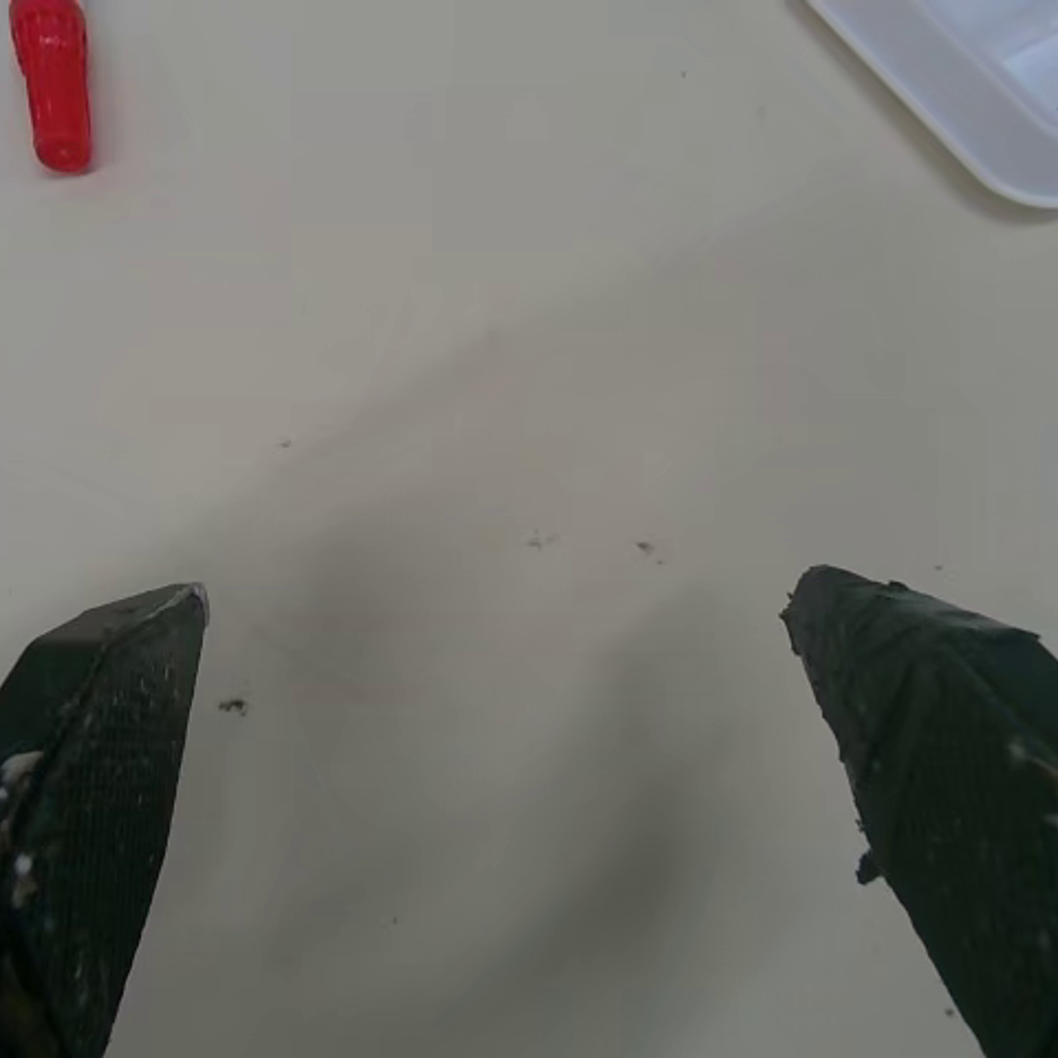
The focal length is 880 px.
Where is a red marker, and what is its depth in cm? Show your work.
Pixel: (62, 65)
Edge pixels: (28, 87), (87, 84)
Apparent size = √((87 - 28)² + (87 - 84)²) = 59 px
Physical size ≈ 1.0 cm
Distance = focal length · physical size / apparent size = 880 · 1.0 / 59 = 14.9 cm
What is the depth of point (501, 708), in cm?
13.2
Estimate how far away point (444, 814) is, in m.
0.125
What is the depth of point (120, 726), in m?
0.076
